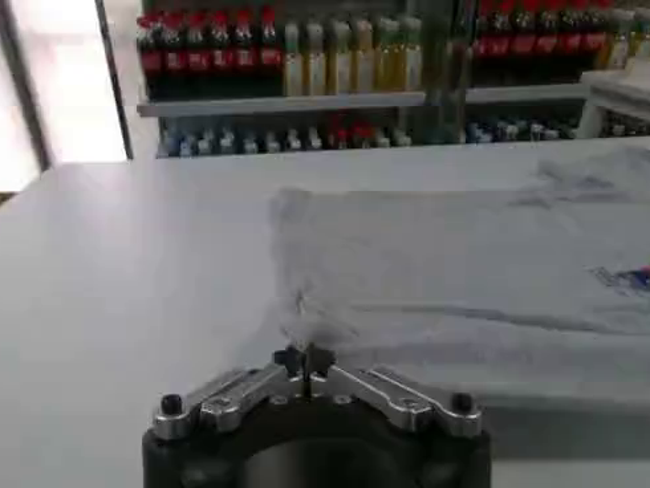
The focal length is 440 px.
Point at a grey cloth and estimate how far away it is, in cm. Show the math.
Location: (470, 287)
Opposite edges: (279, 279), (632, 279)
Size in pixels = 632 - 279 = 353 px
Physical size ≈ 28.5 cm
Distance from the camera = focal length · physical size / size in pixels = 440 · 28.5 / 353 = 35.5 cm
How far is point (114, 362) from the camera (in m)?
0.290
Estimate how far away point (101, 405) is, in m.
0.260
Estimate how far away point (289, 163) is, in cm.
62.7
